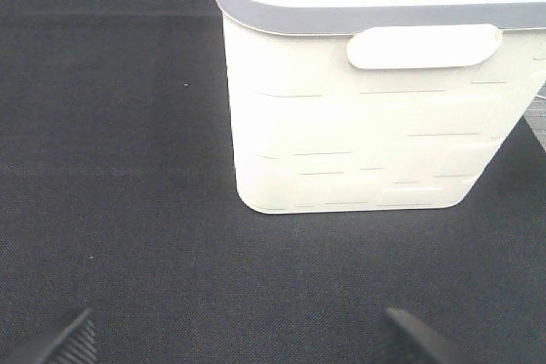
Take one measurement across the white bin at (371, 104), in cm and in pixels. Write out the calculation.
Actual span ≈ 19.6 cm
Edge pixels: (230, 106), (526, 106)
Span in pixels = 526 − 230 = 296 px
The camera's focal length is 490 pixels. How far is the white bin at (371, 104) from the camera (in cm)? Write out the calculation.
Distance = focal length × actual span / span in pixels = 490 × 19.6 / 296 = 32.4 cm
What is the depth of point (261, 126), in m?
0.335
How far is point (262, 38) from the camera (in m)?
0.278
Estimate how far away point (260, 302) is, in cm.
37.3
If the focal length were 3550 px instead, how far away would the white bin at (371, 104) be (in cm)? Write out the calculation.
Distance = focal length × actual span / span in pixels = 3550 × 19.6 / 296 = 235.1 cm
